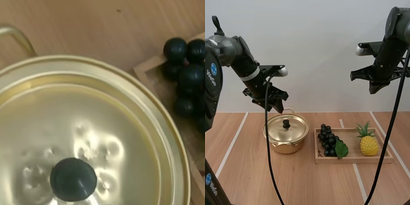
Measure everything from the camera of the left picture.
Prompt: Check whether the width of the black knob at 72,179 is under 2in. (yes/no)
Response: yes

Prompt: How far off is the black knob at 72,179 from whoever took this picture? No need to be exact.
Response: about 0.17m

